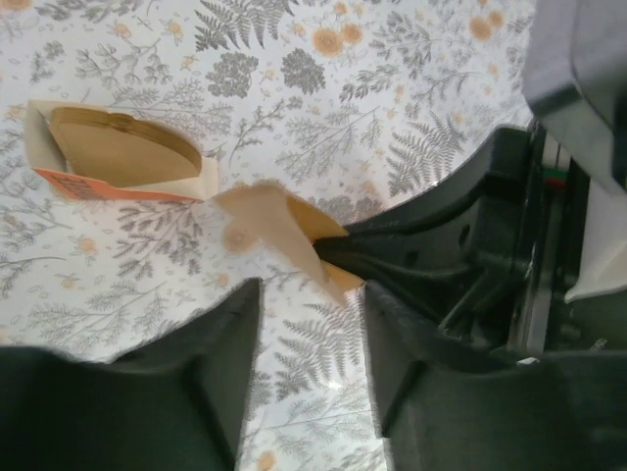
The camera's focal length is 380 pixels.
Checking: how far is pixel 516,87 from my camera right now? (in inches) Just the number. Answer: 23.5
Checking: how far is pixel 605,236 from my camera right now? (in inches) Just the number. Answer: 3.7
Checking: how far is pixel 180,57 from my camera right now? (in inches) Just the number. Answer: 17.7
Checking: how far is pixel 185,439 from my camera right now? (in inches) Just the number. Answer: 2.6
